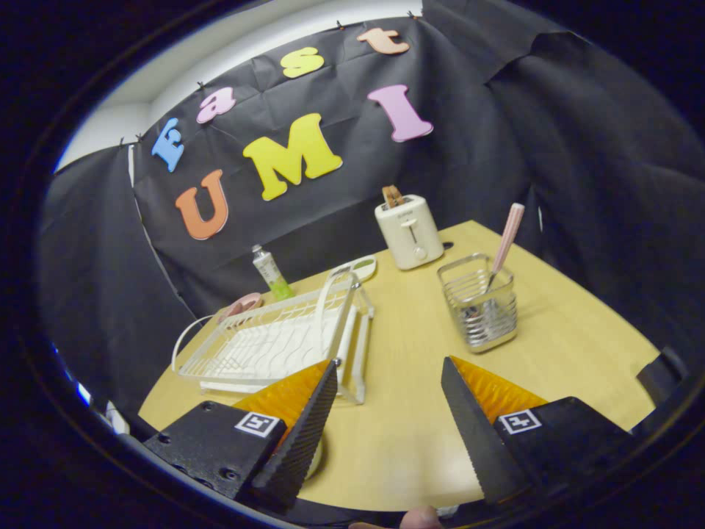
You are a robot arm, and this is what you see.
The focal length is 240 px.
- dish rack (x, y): (272, 341)
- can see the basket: yes
